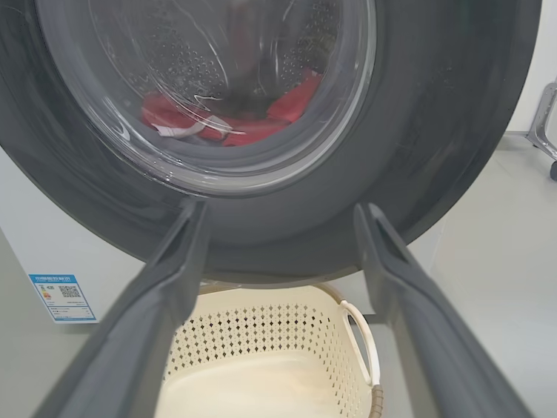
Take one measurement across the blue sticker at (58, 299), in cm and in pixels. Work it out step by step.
Real span: about 5.6 cm
Endpoints: (47, 306), (80, 289)
Apparent span = sqrt((80 - 47)^2 + (306 - 289)^2) = 37 px
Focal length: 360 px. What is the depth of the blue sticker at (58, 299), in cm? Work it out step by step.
Distance from the camera = focal length * real span / apparent span = 360 * 5.6 / 37 = 54.5 cm
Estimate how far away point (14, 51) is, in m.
0.30
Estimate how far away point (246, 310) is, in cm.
48.5
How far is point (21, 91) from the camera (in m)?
0.32
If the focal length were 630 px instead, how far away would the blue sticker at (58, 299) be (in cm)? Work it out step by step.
Distance from the camera = focal length * real span / apparent span = 630 * 5.6 / 37 = 95.4 cm
